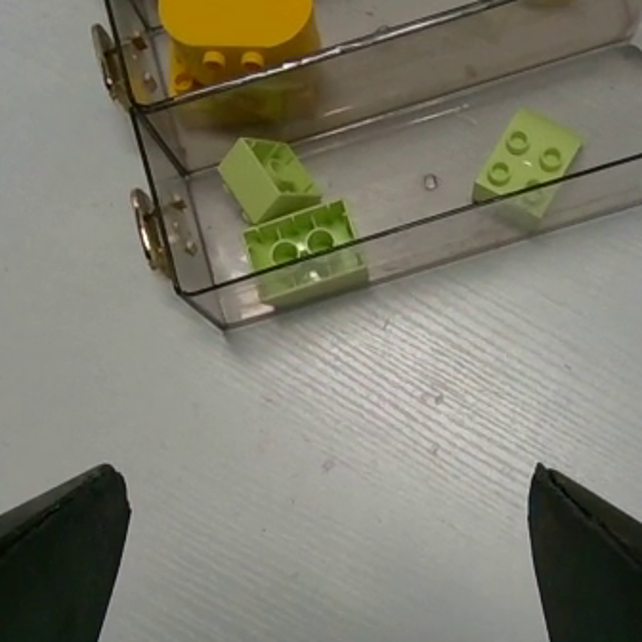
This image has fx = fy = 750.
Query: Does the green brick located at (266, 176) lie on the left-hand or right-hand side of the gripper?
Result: left
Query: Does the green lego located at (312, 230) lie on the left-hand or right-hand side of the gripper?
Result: left
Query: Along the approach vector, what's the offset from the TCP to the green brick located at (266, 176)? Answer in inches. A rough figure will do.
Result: 7 in from the fingertips.
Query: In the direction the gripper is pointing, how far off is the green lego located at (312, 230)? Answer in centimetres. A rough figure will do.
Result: Looks like 19 cm.
